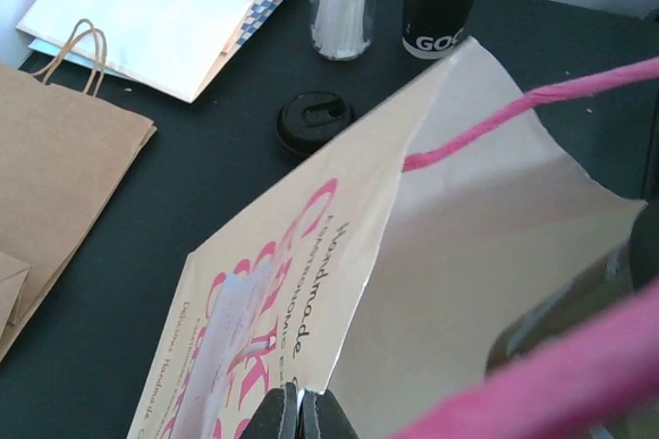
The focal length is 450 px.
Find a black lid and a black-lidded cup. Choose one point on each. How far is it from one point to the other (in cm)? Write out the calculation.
Black lid: at (317, 114), depth: about 45.2 cm
Black-lidded cup: at (436, 10), depth: about 45.3 cm
Difference in the image plane: about 16.3 cm
Depth difference = 45.3 - 45.2 = 0.1 cm
Straight-line distance = sqrt(difference in the image plane^2 + depth difference^2) = sqrt(16.3^2 + 0.1^2) = 16.3 cm
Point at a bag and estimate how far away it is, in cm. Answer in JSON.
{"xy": [32, 158], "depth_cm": 46.5}
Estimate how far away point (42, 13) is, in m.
0.550
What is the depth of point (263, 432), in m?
0.071
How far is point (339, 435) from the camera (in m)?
0.071
